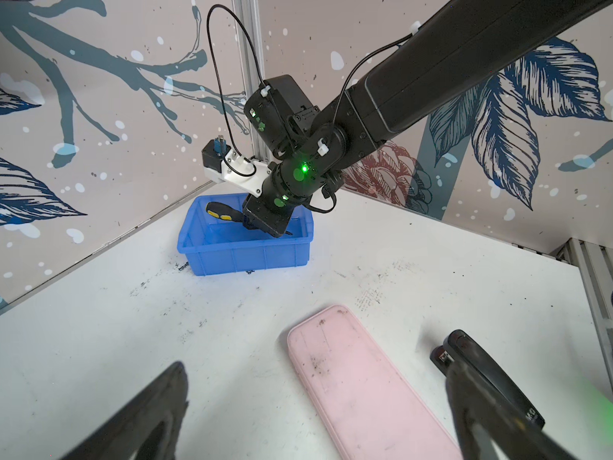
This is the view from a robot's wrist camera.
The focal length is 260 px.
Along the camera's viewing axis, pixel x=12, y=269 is 40.0 cm out.
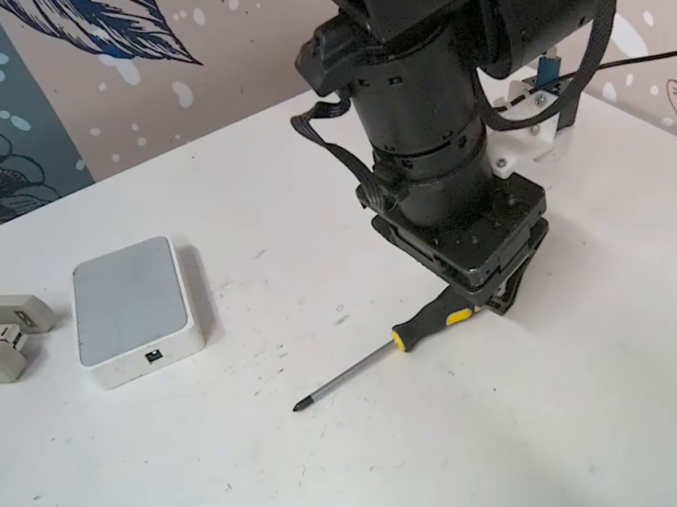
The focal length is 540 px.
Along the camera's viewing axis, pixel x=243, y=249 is 45.9 cm out.
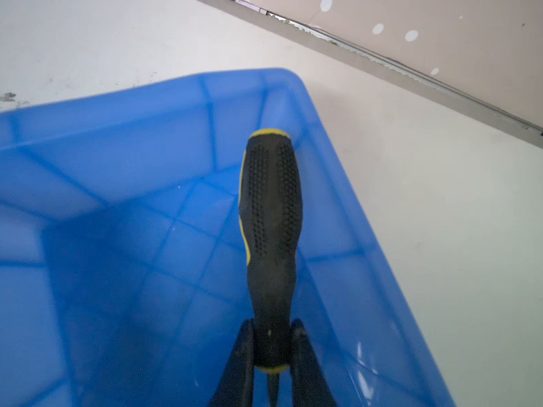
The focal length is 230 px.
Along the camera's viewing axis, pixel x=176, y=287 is 11.4 cm out.
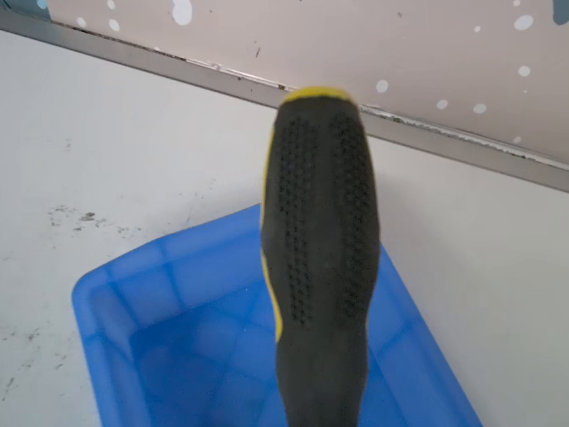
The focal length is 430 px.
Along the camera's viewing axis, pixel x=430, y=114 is 34.3 cm out.
